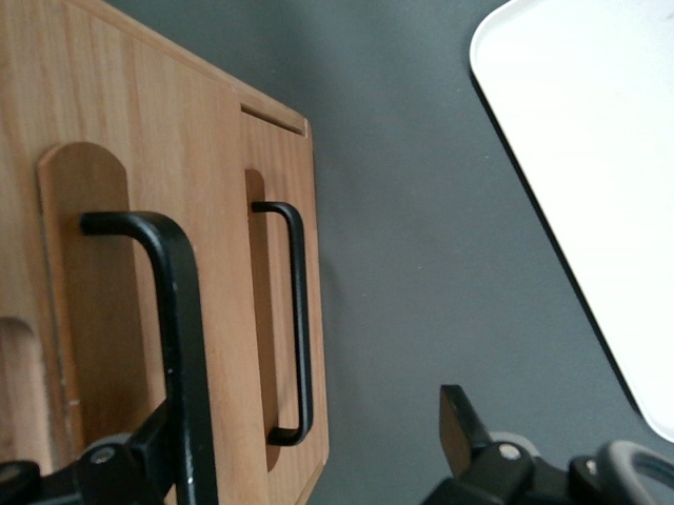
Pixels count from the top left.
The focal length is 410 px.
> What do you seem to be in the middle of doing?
Reaching for or gripping a handle
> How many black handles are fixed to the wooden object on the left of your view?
There are two black handles on it.
> What's farther from the viewpoint: the black bar handle @ (179, 346) or the spot at (440, 46)?
The spot at (440, 46), by depth.
> Check: the spot at (555, 107) nearer than 500 millimeters to camera?
yes
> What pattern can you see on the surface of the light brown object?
Wood grain
> Tell me how far into the scene the spot at (135, 257) sits, measured from the camera. [mm] A rough figure will do.
It's roughly 161 millimeters from the lens.
> How much distance separates the camera from the spot at (601, 270), in mm? A rough figure will do.
Somewhere near 333 millimeters.
